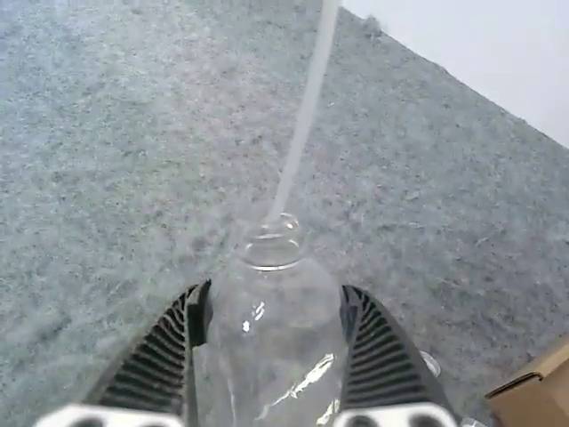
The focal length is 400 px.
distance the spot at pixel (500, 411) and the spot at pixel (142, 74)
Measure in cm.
37.3cm.
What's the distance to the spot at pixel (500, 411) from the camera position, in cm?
23.7cm.
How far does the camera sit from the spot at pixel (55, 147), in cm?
29.9cm.
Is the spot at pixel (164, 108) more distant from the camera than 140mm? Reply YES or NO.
YES.
